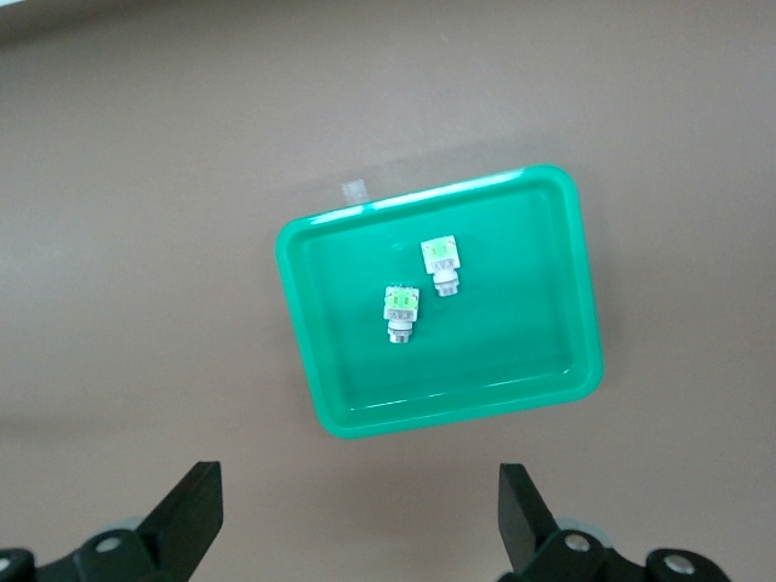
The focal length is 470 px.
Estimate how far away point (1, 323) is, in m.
0.595
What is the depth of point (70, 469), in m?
0.630
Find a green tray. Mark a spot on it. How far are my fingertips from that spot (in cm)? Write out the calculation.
Where the fingertips would meet: at (362, 473), depth ≈ 16.4 cm
Green tray: at (511, 344), depth ≈ 55.0 cm
Ahead = object depth − fingertip depth = 55.0 − 16.4 = 38.6 cm
Right of the fingertips ≈ 15.0 cm
Down from the fingertips ≈ -0.5 cm
Distance = √(ahead² + right² + down²) = √(38.6² + 15.0² + (-0.5)²) = 41.4 cm
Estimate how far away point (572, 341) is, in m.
0.539
